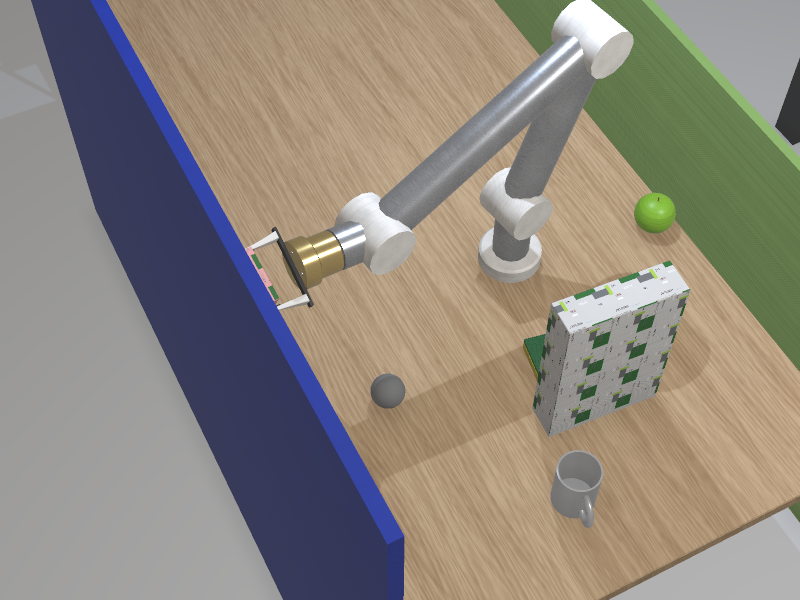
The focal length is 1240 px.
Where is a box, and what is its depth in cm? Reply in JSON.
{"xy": [608, 347], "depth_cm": 183.8}
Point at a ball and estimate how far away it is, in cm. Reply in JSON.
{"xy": [387, 391], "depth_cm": 198.8}
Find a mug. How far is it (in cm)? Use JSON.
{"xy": [578, 478], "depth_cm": 195.2}
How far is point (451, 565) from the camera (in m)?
1.87
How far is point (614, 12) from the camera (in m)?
2.52
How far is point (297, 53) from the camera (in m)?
2.51
